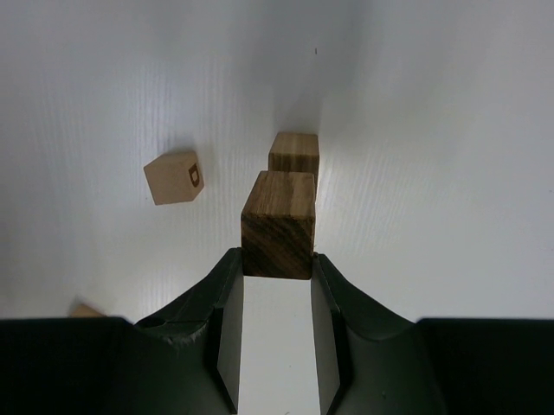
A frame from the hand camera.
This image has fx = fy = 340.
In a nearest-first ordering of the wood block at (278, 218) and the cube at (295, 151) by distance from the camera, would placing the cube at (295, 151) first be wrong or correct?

wrong

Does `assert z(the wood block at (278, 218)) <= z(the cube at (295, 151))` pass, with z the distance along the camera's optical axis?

yes

